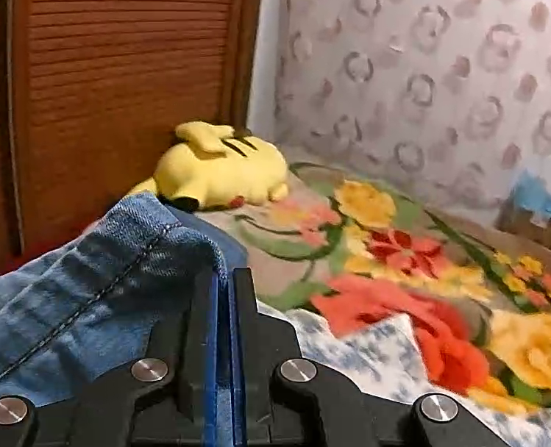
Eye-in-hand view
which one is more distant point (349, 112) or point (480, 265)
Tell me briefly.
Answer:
Looks like point (349, 112).
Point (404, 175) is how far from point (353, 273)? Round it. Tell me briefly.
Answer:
roughly 1.0 m
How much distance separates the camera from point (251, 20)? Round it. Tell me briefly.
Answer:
I'd estimate 1.3 m.
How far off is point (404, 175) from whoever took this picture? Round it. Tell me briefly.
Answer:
Looks like 2.1 m.
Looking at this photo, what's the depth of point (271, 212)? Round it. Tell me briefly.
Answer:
That's 1.3 m.
